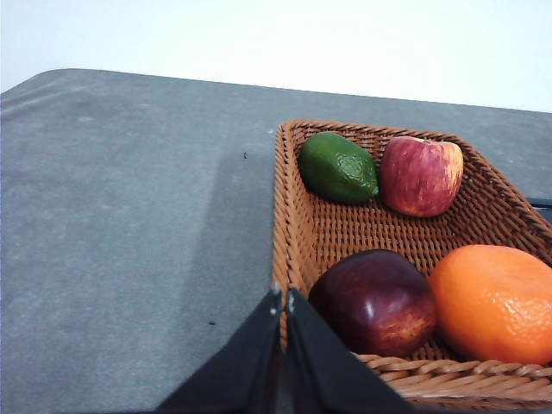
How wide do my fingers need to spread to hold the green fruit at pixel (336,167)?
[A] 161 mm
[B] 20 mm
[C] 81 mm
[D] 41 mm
[C]
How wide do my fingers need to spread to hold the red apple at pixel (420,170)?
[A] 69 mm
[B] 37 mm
[A]
